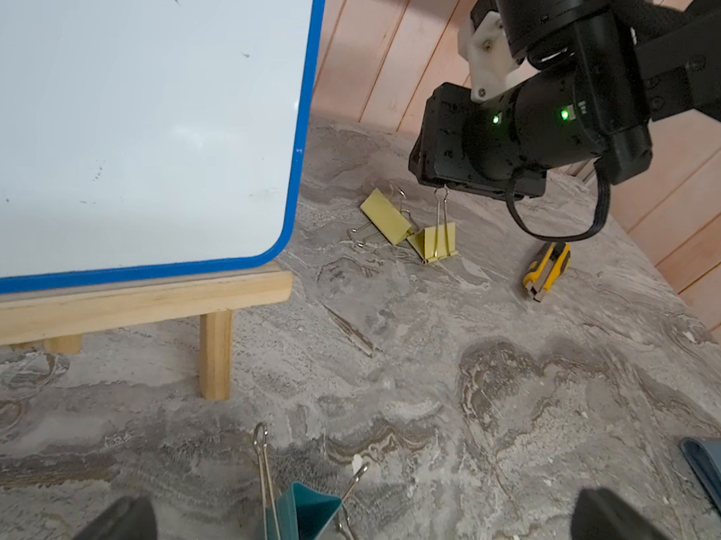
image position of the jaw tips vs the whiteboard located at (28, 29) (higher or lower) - lower
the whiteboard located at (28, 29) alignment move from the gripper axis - left by 10 cm and up by 8 cm
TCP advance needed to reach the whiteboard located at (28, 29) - 9 cm
